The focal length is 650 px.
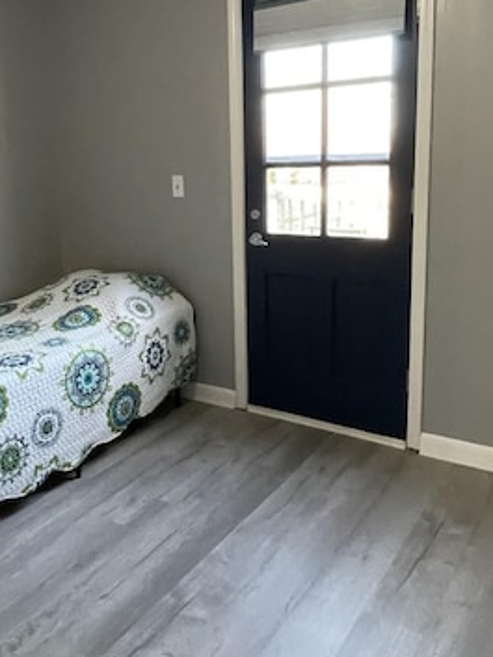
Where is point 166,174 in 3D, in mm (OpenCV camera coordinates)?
(-429, -814, 3286)

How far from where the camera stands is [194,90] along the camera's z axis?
3.08 m

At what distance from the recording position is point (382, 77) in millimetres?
2646

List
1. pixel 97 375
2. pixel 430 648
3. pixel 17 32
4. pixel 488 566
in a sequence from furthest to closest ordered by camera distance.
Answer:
pixel 17 32, pixel 97 375, pixel 488 566, pixel 430 648

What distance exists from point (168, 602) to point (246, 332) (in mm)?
1511

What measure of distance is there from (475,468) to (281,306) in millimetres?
1057

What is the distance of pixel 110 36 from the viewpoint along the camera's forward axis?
3.24 metres

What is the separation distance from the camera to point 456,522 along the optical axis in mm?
2481

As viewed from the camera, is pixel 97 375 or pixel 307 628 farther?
pixel 97 375

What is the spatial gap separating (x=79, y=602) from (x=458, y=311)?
178 cm

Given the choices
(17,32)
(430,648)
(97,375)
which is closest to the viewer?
(430,648)

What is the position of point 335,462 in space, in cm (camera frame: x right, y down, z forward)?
(35, 55, 288)

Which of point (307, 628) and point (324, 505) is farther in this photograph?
point (324, 505)

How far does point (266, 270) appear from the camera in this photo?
315 centimetres

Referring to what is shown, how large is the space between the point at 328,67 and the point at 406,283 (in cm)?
97

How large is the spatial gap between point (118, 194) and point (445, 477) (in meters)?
2.12

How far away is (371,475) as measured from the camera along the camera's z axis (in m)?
2.78

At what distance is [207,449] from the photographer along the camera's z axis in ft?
9.74

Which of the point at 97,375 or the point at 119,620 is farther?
the point at 97,375

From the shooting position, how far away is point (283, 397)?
3271 millimetres

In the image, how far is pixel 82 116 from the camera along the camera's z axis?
137 inches

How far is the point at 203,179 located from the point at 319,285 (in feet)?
2.55

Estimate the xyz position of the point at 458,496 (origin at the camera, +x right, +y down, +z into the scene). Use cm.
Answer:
(78, 61, 264)
